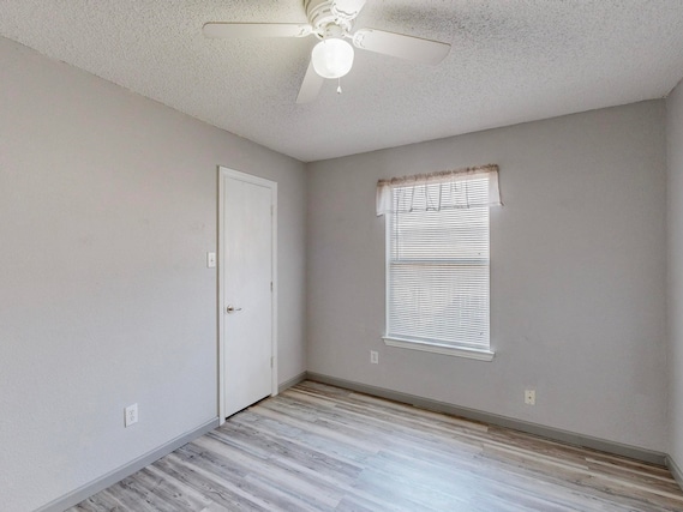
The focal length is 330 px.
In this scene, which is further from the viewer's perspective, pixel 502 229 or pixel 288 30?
pixel 502 229

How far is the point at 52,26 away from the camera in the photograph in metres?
1.61

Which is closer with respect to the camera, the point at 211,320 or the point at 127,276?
the point at 127,276

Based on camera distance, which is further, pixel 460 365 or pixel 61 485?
pixel 460 365

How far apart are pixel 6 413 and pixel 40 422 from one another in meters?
0.16

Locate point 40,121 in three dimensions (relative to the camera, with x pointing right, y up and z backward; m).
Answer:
(-1.60, 0.72, -1.81)

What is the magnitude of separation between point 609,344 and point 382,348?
70.6 inches

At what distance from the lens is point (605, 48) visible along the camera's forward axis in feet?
5.33

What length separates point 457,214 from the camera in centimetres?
284

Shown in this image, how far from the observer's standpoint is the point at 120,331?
2.12m

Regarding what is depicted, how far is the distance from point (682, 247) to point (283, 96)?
264 centimetres

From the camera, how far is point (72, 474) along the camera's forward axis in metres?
1.90

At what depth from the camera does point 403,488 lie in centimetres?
196

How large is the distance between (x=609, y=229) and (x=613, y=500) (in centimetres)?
167

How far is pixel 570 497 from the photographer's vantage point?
183cm

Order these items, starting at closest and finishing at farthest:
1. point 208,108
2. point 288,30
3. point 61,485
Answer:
point 288,30 < point 61,485 < point 208,108

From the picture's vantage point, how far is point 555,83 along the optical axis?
1958 millimetres

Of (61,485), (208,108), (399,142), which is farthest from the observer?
(399,142)

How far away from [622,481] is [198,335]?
301 cm

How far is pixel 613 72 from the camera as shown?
5.97 ft

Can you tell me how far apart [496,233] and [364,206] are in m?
1.28

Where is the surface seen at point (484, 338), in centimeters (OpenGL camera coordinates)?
(120, -69, -269)

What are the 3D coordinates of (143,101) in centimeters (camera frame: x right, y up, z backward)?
(-132, 104, -225)
